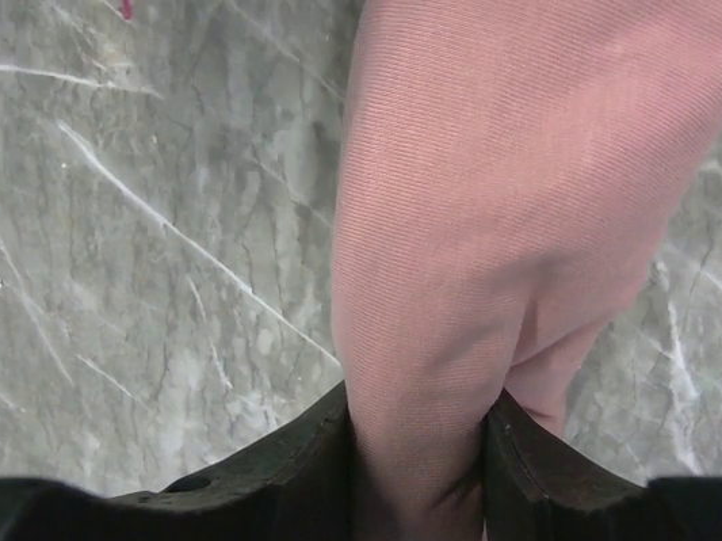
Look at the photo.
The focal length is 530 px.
Test item: indicate whether the pink fabric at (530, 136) is located left or right of the gripper. right
Robot self-check: advance 41 millimetres in gripper direction; still short of the pink fabric? no
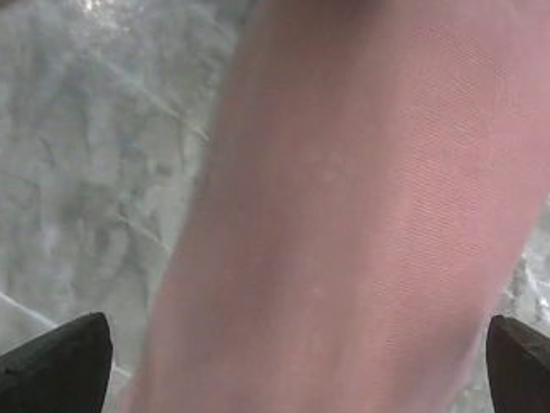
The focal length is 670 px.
Test item: indicate whether the pink fabric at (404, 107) is located left or right of the gripper. right
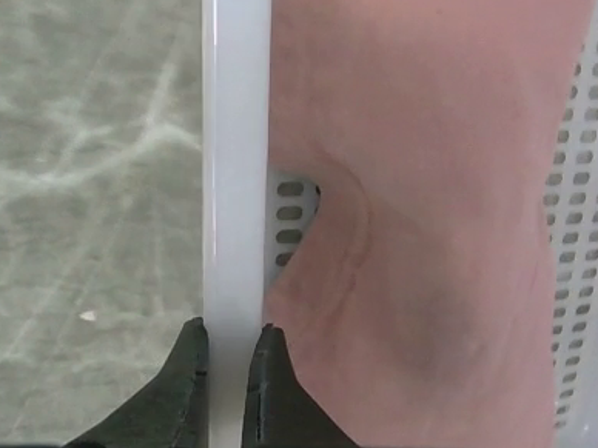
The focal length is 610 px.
Test item: indicate whether the pink fabric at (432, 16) is located left or right of the gripper. right
